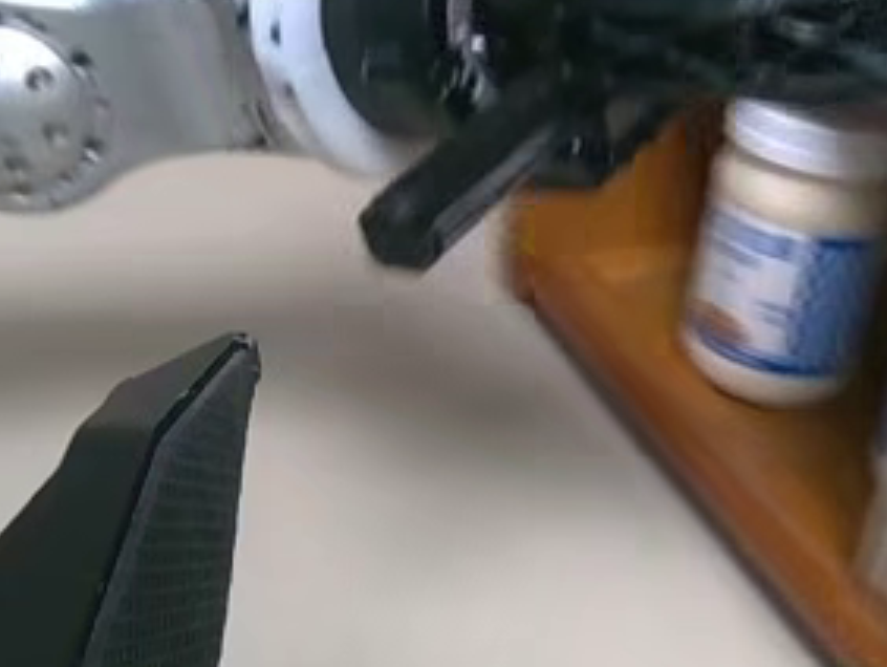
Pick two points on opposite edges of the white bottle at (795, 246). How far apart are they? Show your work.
True size ~ 5.4 cm
Opposite edges: (704, 227), (882, 265)
Apparent size = sqrt((882 - 704)**2 + (265 - 227)**2) = 182 px
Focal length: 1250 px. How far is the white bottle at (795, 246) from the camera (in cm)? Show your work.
Depth = focal length * true size / apparent size = 1250 * 5.4 / 182 = 37.1 cm
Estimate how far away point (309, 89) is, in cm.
24.6
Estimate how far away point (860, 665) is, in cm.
30.7
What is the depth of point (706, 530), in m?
0.372
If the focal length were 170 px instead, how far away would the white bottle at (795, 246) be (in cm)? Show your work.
Depth = focal length * true size / apparent size = 170 * 5.4 / 182 = 5.0 cm
